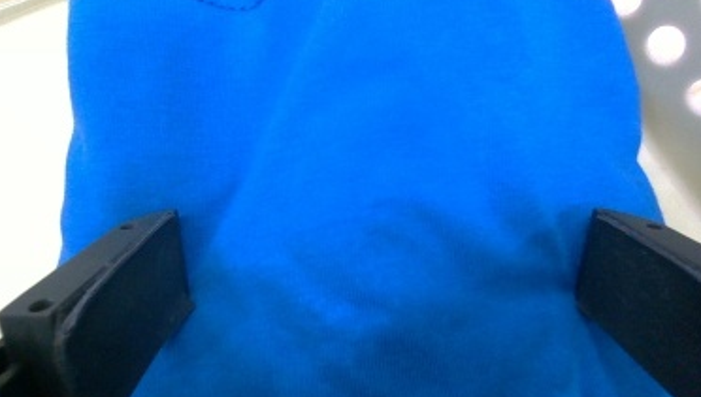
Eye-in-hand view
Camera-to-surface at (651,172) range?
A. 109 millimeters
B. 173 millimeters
A
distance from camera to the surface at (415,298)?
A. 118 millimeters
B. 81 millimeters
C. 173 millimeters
B
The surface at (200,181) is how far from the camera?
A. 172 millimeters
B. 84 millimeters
B
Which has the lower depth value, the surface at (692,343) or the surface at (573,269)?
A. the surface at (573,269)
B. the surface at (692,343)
B
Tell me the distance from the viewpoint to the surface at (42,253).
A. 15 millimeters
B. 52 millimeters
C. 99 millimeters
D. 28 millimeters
C
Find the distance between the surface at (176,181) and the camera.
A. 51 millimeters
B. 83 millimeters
B
